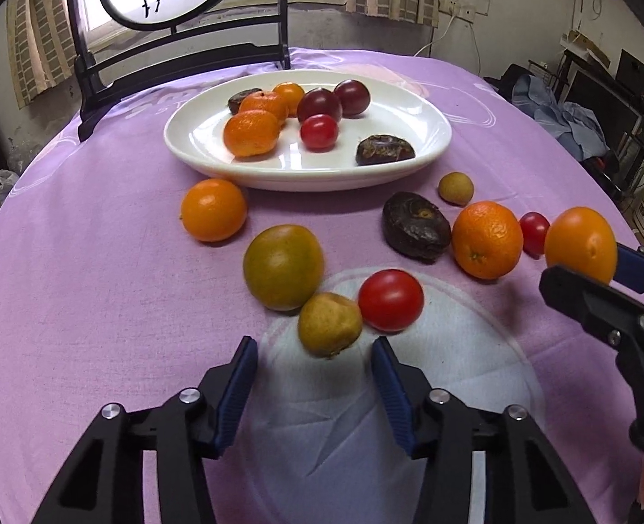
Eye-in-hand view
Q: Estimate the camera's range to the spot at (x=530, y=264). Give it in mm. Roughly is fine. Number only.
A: 160
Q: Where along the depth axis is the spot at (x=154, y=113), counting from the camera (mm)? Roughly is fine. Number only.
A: 275
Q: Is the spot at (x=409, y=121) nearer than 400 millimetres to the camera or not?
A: Yes.
